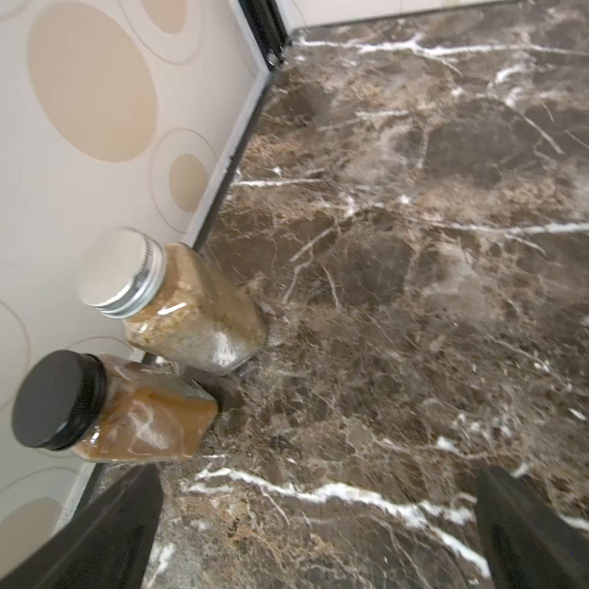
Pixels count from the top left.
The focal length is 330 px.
How far does the camera sit from the black-capped jar at (124, 408), in centimeters? Number only. 17.1
How far is the black-capped jar at (124, 408) located from the silver-capped jar at (180, 301), in centimeters? Number only. 5.9
Tell me the distance from the camera to the silver-capped jar at (180, 301). (Unit: centimeters) Number only. 17.4
The silver-capped jar at (180, 301) — how long is it, in centimeters? Number only. 12.0
